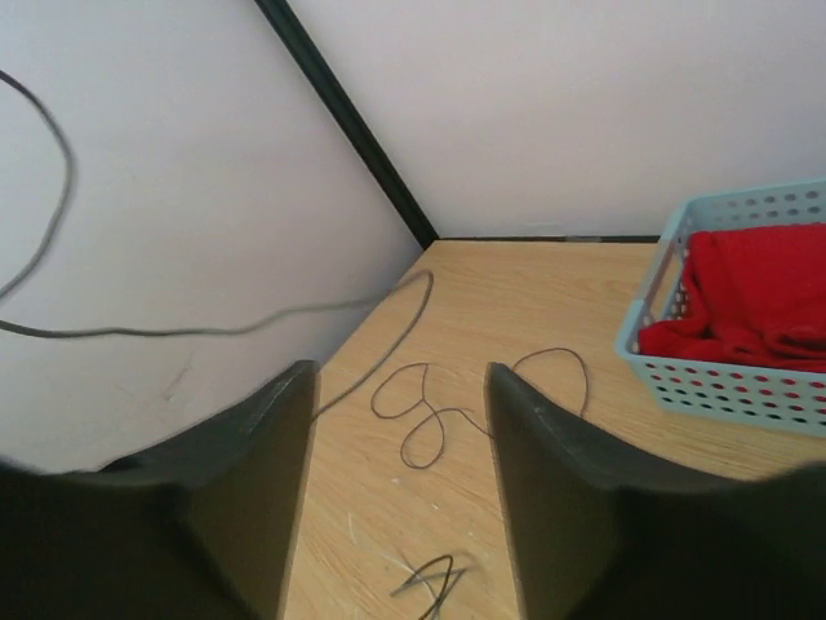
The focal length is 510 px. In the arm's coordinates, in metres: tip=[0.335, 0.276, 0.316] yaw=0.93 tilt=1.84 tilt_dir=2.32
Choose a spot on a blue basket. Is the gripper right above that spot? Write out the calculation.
Blue basket: at (764, 397)
Going straight down, the gripper lands: below the image
Offset right in the image ~ 0.128 m
Offset up in the image ~ 0.151 m
Image right, in the arm's axes = (cos(yaw), sin(yaw)) = (cos(0.93), sin(0.93)) = (0.598, 0.802)
Image up, in the arm's axes = (-sin(yaw), cos(yaw)) = (-0.802, 0.598)
Move = offset right * image right + offset up * image up = 0.128 * (0.598, 0.802) + 0.151 * (-0.802, 0.598) = (-0.045, 0.193) m
New position = tip + move = (0.335, 0.276) + (-0.045, 0.193) = (0.290, 0.469) m
Length of the move = sqrt((-0.045)**2 + 0.193**2) = 0.198 m
Lined up (within 0.02 m)? 0.198 >= 0.02, so no
